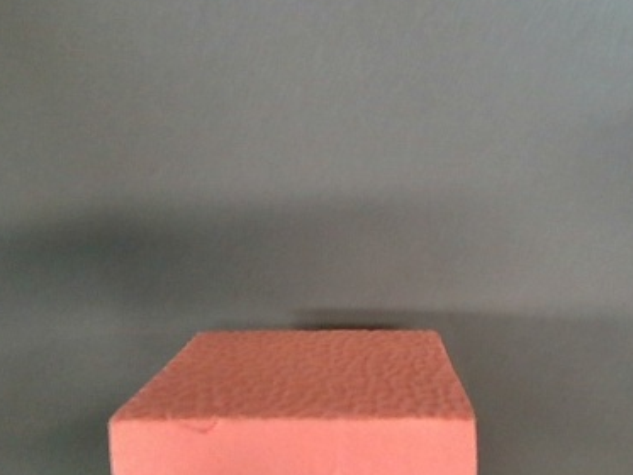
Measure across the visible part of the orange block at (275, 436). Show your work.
True size ~ 6.0 cm
Edges: (109, 437), (475, 435)
Apparent size = sqrt((475 - 109)**2 + (437 - 435)**2) = 366 px
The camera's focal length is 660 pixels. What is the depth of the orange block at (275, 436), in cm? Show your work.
Depth = focal length * true size / apparent size = 660 * 6.0 / 366 = 10.8 cm
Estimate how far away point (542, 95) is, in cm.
17.1
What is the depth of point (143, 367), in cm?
20.4
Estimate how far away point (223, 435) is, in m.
0.106
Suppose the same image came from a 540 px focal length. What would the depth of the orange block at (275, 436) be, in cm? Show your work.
Depth = focal length * true size / apparent size = 540 * 6.0 / 366 = 8.9 cm
